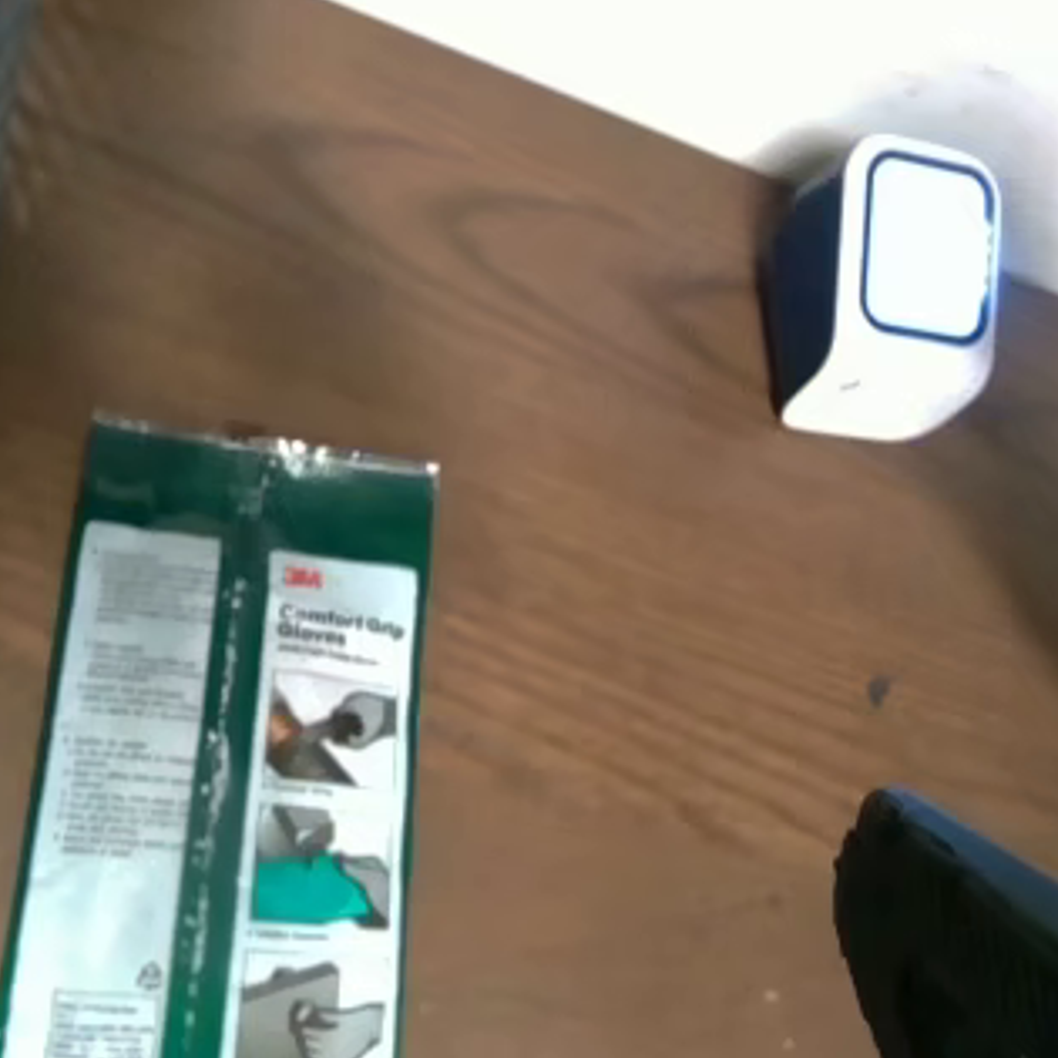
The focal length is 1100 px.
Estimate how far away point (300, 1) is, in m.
0.542
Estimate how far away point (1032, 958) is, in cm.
6.9
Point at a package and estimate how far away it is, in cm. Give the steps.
Position in the image: (206, 932)
Edges: (46, 741), (409, 783)
Apparent size = sqrt((409 - 46)**2 + (783 - 741)**2) = 365 px
Real size ~ 13.5 cm
Distance = focal length * real size / apparent size = 1100 * 13.5 / 365 = 40.7 cm
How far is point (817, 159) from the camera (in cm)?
57.6
